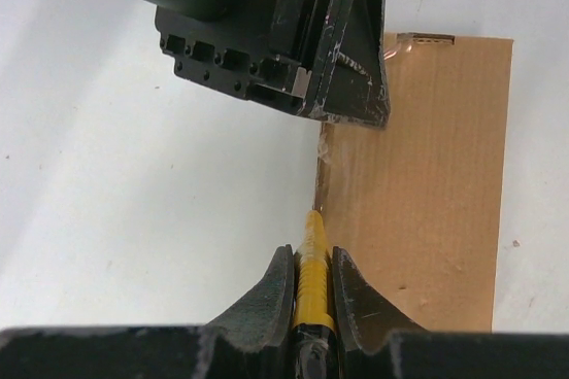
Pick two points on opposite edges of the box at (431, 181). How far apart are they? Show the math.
Physical size ~ 9.5 cm
Edge pixels: (318, 173), (501, 186)
Size in pixels = sqrt((501 - 318)**2 + (186 - 173)**2) = 183 px
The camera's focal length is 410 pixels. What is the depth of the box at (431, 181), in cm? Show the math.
Depth = focal length * physical size / size in pixels = 410 * 9.5 / 183 = 21.3 cm
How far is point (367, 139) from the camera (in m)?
0.215
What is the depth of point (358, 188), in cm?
21.3
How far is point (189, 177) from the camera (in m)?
0.274
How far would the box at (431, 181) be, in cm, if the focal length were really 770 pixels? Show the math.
Depth = focal length * physical size / size in pixels = 770 * 9.5 / 183 = 40.0 cm
